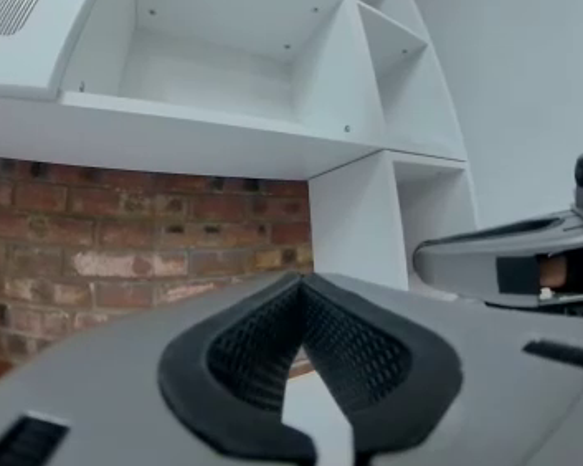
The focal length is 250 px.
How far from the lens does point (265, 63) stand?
1.635 feet

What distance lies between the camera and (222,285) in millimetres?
532

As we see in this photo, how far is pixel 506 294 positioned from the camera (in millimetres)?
88

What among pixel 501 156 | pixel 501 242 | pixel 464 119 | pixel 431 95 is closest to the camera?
pixel 501 242

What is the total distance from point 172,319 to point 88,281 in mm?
484

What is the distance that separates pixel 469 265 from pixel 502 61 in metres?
1.007

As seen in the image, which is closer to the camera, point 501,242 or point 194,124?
point 501,242

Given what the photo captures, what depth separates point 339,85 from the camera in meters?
0.380

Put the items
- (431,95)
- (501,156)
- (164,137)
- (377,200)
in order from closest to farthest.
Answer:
1. (164,137)
2. (377,200)
3. (431,95)
4. (501,156)

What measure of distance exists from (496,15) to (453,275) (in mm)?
1120

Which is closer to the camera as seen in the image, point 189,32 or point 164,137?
point 164,137

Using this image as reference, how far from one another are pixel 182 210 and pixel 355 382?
483 mm

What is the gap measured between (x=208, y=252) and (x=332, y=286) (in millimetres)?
460

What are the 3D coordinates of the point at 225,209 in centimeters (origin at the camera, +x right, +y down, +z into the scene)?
(-14.4, -4.8, 53.4)

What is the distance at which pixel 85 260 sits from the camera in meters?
0.409

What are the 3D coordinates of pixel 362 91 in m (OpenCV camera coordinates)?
(0.112, -0.215, 0.331)

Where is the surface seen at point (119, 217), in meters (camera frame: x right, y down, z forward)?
(-0.332, -0.013, 0.437)

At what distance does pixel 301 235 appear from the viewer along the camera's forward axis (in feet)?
2.032

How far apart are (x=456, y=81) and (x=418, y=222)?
0.684m

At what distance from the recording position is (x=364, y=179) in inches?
14.82

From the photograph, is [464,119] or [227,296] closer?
[227,296]

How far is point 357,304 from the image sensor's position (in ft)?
0.275

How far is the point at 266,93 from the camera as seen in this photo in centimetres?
50.2
